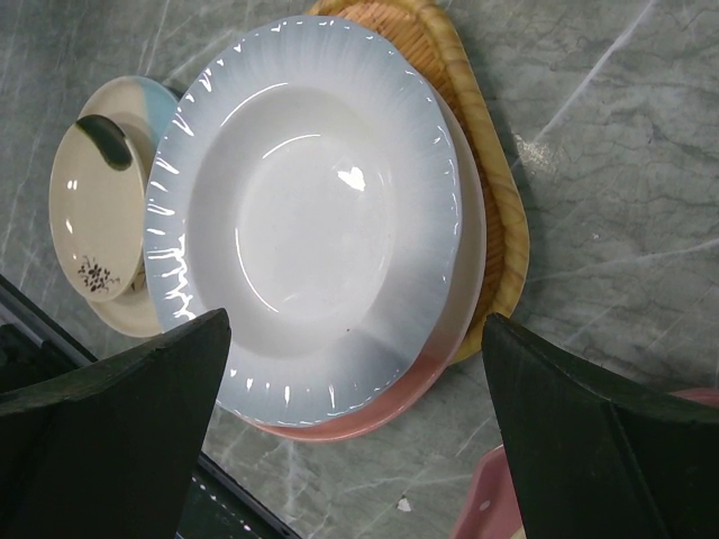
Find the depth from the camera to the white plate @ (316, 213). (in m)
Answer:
0.220 m
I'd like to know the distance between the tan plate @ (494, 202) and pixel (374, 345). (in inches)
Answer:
3.2 in
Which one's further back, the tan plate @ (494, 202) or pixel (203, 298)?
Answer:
pixel (203, 298)
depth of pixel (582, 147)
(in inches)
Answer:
7.6 in
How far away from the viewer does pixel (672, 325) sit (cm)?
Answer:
18.0 cm
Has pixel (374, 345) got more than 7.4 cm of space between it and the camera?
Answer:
yes
